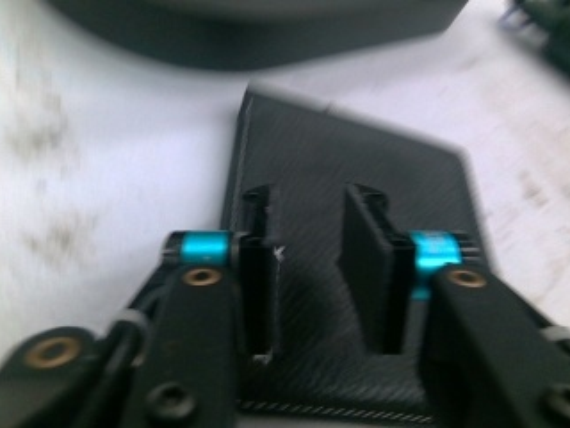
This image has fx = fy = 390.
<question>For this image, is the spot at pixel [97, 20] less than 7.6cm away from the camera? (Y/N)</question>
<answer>N.</answer>
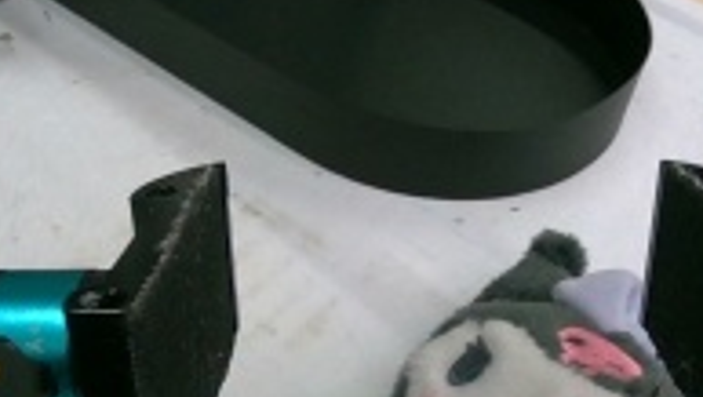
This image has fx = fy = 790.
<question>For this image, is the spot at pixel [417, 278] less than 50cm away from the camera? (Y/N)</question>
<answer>Y.</answer>
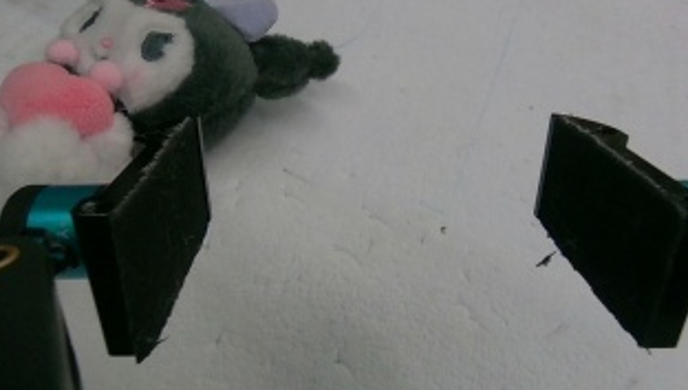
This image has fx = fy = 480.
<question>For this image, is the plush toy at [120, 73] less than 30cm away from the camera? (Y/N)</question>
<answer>Y.</answer>
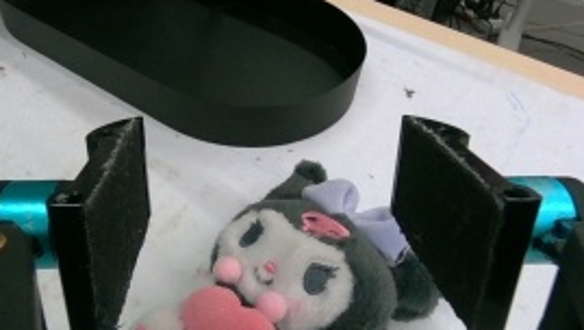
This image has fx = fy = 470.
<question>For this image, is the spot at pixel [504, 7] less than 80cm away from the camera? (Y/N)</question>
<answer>N.</answer>
